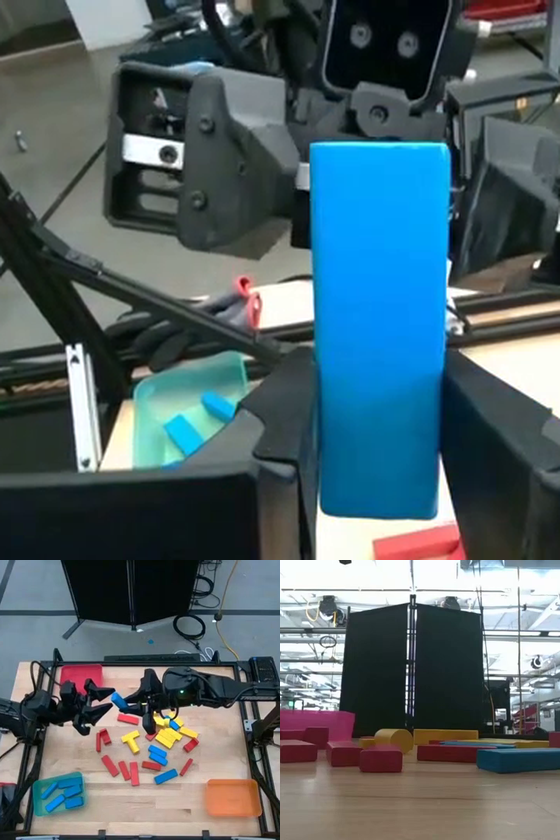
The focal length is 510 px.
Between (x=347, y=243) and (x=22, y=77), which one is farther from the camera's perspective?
(x=22, y=77)

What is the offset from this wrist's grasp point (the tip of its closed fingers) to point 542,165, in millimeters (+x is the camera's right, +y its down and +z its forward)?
(67, -59, 56)

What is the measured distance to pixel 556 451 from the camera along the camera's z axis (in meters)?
0.06

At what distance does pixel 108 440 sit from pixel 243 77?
0.57 metres

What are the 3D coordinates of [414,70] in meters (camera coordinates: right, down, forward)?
(0.052, -0.081, 0.189)

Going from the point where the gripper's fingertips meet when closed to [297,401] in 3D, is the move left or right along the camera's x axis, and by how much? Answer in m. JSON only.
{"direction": "left", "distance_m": 0.020}

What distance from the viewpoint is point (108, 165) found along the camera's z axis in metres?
0.18

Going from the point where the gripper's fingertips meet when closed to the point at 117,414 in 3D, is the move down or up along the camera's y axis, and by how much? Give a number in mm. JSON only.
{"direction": "down", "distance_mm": 149}

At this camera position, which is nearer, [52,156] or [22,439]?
[22,439]

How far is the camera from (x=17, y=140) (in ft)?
14.96

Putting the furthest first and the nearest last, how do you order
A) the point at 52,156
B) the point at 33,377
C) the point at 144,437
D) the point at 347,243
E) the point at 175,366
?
the point at 52,156 → the point at 33,377 → the point at 175,366 → the point at 144,437 → the point at 347,243

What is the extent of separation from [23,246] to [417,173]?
20.72 inches

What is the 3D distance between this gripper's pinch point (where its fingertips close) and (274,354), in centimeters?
51.2

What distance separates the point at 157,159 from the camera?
0.18 metres

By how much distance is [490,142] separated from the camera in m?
0.16

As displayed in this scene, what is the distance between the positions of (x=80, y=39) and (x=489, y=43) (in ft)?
13.16

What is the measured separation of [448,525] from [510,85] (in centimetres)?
213.6

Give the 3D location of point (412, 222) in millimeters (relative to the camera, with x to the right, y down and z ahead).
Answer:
(23, -10, 85)

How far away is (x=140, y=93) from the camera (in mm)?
177

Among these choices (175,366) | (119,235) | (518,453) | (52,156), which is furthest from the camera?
(52,156)

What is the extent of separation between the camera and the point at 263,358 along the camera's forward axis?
617mm

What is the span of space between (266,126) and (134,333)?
1.948 feet

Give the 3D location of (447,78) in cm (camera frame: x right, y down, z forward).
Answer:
(6.6, -8.0, 19.1)

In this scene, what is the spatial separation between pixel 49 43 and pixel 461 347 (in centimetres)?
592.7

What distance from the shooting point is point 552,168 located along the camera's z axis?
16.7cm

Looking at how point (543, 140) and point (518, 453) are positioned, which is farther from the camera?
point (543, 140)

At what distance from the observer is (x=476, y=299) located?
2.062 feet
